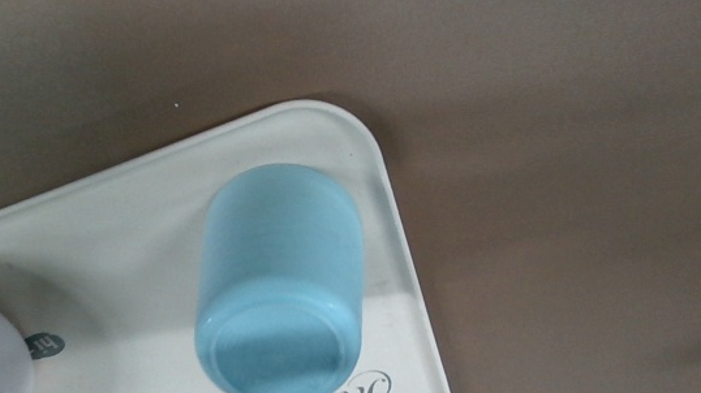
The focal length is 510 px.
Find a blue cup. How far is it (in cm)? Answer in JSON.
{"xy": [283, 301], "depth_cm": 15.9}
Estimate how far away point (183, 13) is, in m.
0.199
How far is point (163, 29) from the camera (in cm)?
20.1
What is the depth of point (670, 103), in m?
0.216
